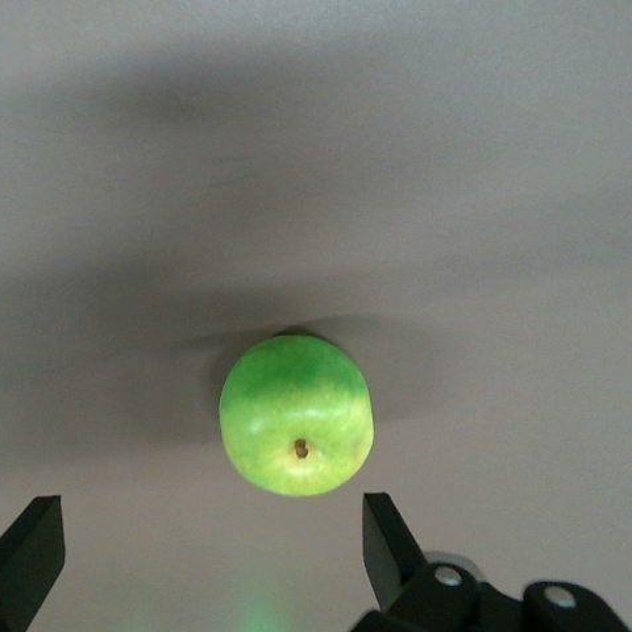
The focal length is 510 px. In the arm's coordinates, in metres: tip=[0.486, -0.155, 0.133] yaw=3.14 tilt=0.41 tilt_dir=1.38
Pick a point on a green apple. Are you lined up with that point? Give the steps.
Green apple: at (298, 424)
Going straight down, the gripper lands at: (243, 303)
Error right in the image: about 0.031 m
Error up in the image: about -0.033 m
Image right, in the arm's axes = (cos(yaw), sin(yaw)) = (cos(3.14), sin(3.14)) = (-1.000, 0.002)
Image up, in the arm's axes = (-sin(yaw), cos(yaw)) = (-0.002, -1.000)
Move = error right * image right + error up * image up = 0.031 * (-1.000, 0.002) + (-0.033) * (-0.002, -1.000) = (-0.031, 0.033) m
New position = tip + move = (0.486, -0.155) + (-0.031, 0.033) = (0.455, -0.122) m
Distance to move = sqrt((-0.031)^2 + 0.033^2) = 0.045 m
Lined up (within 0.02 m)? 0.045 >= 0.02, so no
